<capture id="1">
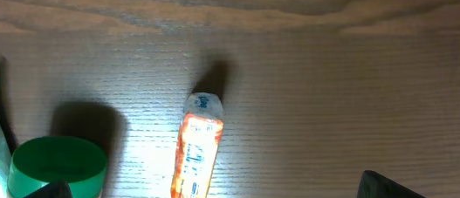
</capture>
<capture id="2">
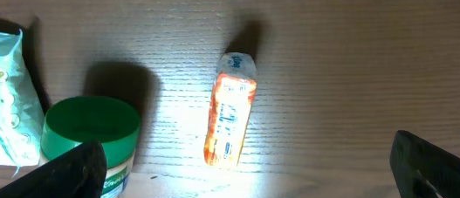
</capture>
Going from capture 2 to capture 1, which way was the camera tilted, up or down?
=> up
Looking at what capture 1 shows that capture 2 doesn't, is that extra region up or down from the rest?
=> up
